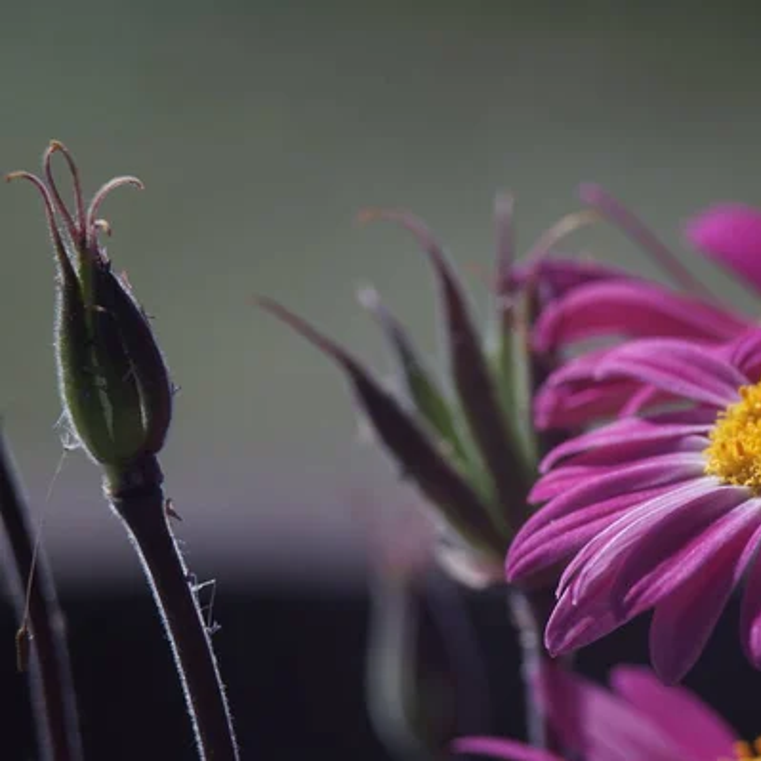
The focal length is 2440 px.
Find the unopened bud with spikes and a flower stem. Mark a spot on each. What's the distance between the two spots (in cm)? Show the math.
Unopened bud with spikes: at (102, 332), depth ~ 15.8 cm
Flower stem: at (533, 662), depth ~ 21.3 cm
Offset in the image plane ~ 3.9 cm
Depth offset = 21.3 - 15.8 = 5.5 cm
Distance = sqrt(offset in the image plane**2 + depth offset**2) = sqrt(3.9**2 + 5.5**2) = 6.7 cm
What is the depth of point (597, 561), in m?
0.172
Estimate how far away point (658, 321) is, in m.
0.219
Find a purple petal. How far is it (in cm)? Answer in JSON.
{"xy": [630, 315], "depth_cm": 21.7}
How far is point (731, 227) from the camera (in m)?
0.247
